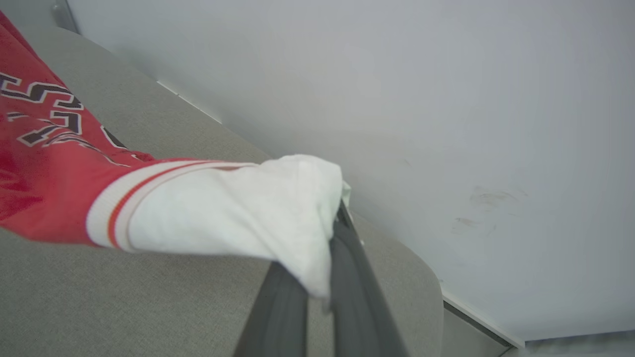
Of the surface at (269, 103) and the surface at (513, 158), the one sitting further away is the surface at (269, 103).
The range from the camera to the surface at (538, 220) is 493mm.
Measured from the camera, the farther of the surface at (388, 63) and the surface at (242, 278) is the surface at (388, 63).
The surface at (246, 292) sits 342mm from the camera.
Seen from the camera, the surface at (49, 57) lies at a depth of 470mm.
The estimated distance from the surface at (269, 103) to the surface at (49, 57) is 464mm.
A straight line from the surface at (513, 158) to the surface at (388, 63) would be 294mm long.
